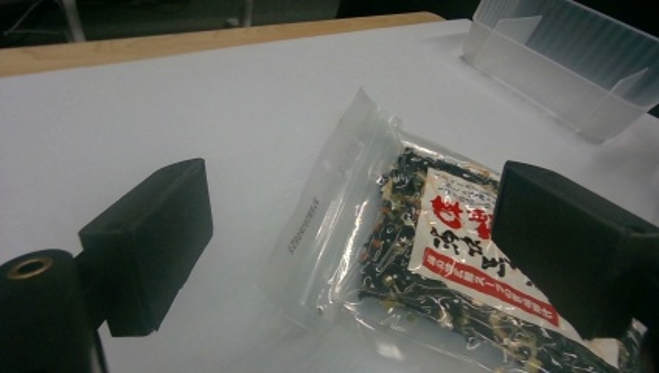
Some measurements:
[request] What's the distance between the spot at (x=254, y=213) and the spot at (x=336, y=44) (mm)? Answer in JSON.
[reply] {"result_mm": 280}
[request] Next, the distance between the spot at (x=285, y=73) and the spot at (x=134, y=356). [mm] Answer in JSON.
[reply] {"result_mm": 263}
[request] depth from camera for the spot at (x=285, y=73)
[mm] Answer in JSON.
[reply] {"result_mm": 325}
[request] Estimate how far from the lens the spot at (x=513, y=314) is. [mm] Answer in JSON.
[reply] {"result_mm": 173}
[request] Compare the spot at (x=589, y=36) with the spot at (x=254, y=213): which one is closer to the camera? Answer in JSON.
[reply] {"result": "spot at (x=254, y=213)"}
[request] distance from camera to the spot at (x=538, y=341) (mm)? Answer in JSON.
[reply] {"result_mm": 166}
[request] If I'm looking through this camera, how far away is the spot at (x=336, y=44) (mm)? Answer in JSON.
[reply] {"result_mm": 403}
